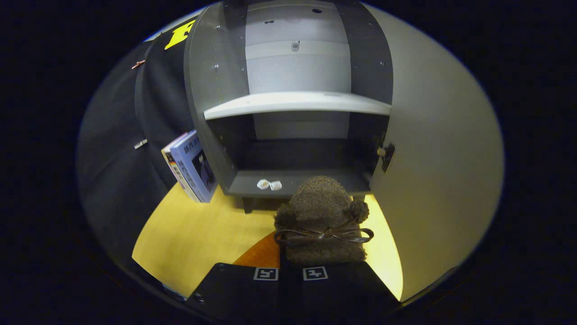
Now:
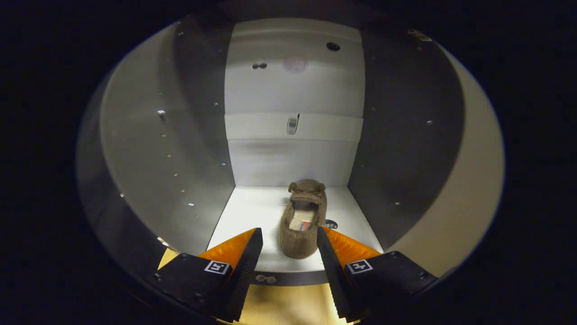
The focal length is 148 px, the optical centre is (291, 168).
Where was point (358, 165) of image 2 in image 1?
[353, 73]
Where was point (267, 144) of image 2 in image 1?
[277, 61]
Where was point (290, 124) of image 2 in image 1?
[293, 46]
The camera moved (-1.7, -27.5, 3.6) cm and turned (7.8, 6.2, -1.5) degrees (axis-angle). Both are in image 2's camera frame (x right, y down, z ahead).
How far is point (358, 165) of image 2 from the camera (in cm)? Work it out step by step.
In image 1: (353, 73)
Lens distortion: too large to triangulate
Depth: about 36.6 cm
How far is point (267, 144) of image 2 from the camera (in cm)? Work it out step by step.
In image 1: (277, 61)
Lens distortion: too large to triangulate
Depth: about 35.8 cm
